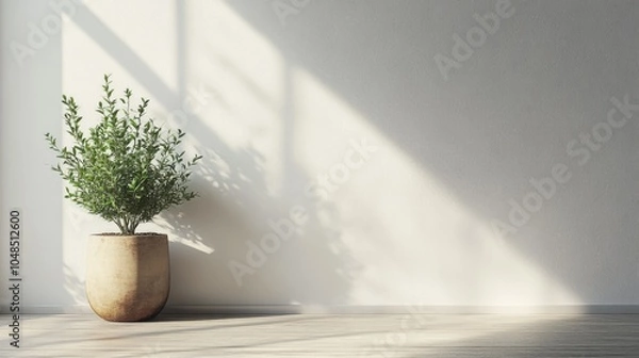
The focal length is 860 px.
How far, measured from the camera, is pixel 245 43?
374 centimetres

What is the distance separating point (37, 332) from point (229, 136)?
44.4 inches

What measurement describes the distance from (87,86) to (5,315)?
3.43 ft

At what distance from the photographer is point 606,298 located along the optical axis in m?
3.73

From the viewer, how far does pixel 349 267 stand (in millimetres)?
3752

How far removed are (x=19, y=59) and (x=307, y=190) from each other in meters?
1.38

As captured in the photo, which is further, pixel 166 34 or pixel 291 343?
pixel 166 34

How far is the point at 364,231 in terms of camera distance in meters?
3.75

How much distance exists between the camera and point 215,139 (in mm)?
3754

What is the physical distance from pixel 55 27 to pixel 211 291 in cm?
134

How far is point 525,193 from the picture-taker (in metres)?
3.72

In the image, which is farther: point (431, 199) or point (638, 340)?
point (431, 199)

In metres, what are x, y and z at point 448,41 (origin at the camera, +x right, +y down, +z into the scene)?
(0.56, -0.59, 3.71)

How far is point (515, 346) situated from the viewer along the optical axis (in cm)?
300

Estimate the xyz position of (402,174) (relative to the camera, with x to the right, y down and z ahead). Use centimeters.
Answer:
(36, -2, 374)

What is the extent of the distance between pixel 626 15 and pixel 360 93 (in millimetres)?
1186

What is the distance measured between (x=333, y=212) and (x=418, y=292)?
19.8 inches

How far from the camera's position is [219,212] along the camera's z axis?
12.4ft

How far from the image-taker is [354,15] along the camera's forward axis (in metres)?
3.73

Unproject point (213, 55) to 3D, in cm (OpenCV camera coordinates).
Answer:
(-46, -53, 375)
